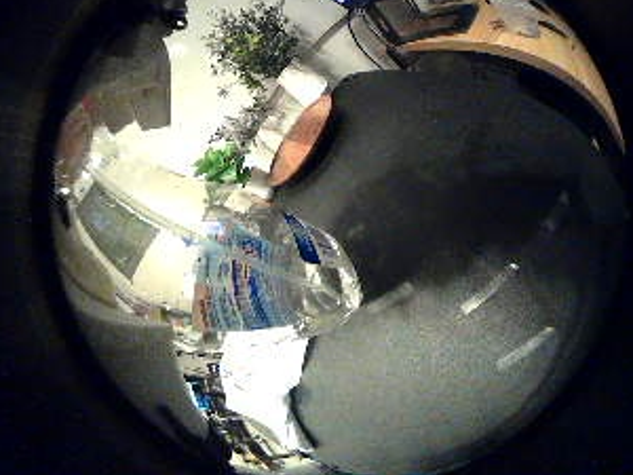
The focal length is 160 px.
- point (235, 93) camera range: 0.358 metres
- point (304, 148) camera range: 0.326 metres
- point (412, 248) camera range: 0.125 metres
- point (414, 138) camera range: 0.135 metres
